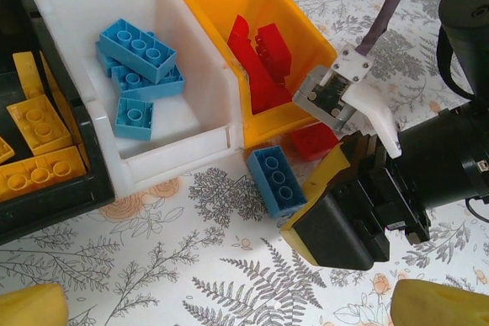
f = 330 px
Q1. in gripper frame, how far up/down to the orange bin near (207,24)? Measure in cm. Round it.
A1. 7 up

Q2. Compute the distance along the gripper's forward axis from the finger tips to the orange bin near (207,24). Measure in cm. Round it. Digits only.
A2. 25

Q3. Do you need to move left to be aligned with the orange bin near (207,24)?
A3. Yep.

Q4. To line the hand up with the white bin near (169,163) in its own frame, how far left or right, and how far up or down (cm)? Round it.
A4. 5 left; 4 down

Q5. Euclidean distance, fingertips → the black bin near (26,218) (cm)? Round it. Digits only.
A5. 19

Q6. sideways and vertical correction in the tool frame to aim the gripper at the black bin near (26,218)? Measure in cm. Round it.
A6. 14 left; 5 down

